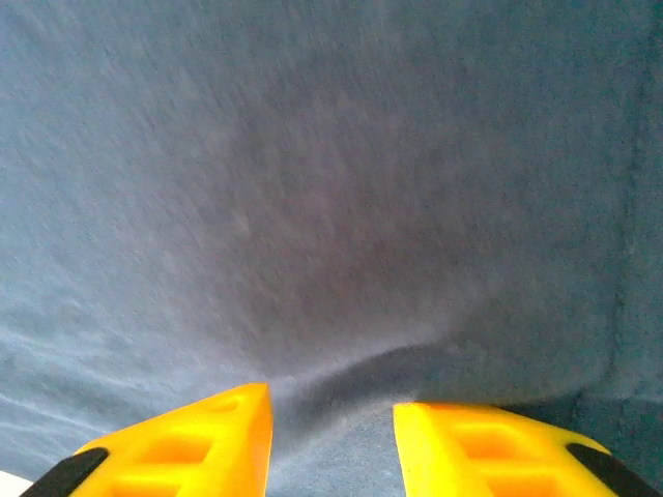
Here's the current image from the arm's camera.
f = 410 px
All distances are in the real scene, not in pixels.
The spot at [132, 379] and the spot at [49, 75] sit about 92 mm from each other.
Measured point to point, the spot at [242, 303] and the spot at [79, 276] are 50 mm apart.
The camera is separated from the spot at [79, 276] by 108 mm.
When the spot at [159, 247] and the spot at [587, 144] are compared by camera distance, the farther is the spot at [159, 247].
